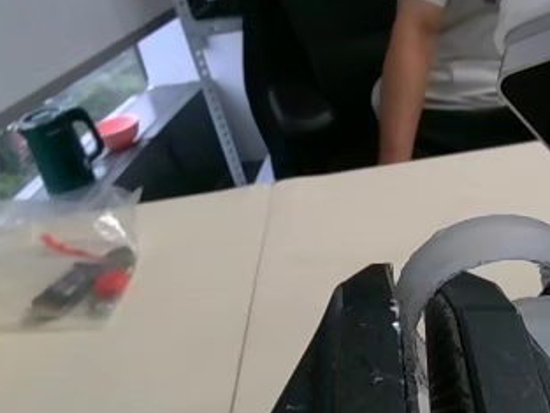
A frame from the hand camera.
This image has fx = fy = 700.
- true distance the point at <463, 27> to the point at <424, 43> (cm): 6
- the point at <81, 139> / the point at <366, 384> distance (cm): 140
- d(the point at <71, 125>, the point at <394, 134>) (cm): 65
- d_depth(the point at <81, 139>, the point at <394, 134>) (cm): 32
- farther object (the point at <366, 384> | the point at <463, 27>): point at <463, 27>
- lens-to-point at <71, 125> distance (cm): 138
